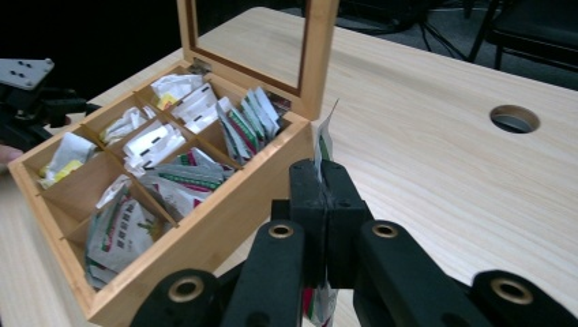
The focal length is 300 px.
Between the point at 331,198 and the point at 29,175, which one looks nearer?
the point at 331,198

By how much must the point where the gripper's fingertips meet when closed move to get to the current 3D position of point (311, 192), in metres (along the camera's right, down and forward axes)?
(-0.002, 0.002, -0.026)

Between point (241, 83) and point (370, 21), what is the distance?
173.2 cm

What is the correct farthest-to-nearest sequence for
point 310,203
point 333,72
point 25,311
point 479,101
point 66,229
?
point 333,72 > point 479,101 > point 25,311 > point 66,229 > point 310,203

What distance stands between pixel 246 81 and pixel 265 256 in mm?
293

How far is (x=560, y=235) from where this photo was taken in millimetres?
253

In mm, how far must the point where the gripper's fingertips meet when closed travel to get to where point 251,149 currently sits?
171

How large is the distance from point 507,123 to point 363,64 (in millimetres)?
209

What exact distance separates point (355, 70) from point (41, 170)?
1.389 ft

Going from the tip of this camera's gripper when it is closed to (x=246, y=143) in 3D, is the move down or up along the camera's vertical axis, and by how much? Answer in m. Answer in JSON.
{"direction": "up", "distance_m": 0.025}

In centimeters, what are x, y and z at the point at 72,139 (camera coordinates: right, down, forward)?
(-23.1, -2.5, 31.6)

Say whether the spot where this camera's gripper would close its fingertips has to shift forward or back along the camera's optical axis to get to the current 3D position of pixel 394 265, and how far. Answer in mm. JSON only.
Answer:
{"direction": "back", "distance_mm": 53}

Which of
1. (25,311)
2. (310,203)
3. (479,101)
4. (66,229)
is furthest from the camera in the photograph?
(479,101)

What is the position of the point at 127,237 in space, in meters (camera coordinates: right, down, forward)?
(-0.136, 0.063, 0.249)

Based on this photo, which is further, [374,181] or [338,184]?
[374,181]

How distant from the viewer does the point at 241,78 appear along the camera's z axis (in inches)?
13.13

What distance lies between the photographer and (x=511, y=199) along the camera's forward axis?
28.0 centimetres

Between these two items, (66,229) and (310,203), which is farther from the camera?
(66,229)

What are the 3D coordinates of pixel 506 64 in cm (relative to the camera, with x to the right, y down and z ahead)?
(102.6, -46.4, 138.3)

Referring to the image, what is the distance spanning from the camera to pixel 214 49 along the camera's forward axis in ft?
1.22

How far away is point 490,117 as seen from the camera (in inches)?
13.85

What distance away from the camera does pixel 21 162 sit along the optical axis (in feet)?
1.02

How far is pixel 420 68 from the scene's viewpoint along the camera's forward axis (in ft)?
1.41

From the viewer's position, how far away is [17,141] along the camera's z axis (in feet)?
1.12

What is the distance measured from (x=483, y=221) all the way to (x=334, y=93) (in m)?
0.24

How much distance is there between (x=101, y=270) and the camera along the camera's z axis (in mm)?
214

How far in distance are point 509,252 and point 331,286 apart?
0.806 ft
